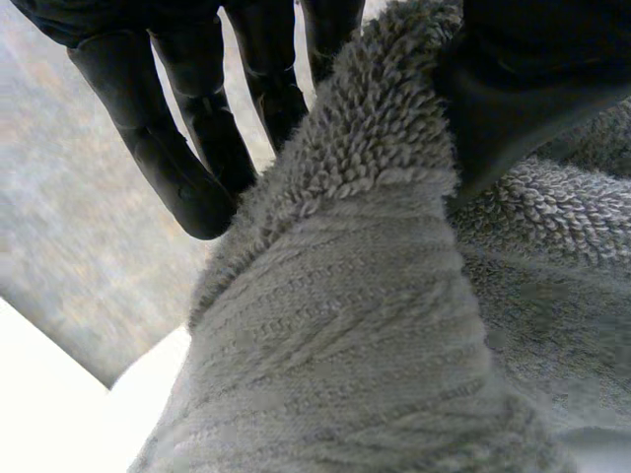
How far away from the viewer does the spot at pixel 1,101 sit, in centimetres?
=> 54.8 cm.
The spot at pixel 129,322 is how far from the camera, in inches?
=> 26.3 in.
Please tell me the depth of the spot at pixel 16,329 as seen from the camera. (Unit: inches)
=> 22.4 in.
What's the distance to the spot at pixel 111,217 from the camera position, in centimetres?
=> 62.8 cm.
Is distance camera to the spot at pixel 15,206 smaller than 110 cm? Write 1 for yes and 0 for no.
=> 1
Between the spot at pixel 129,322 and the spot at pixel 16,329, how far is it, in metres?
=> 0.157 m.
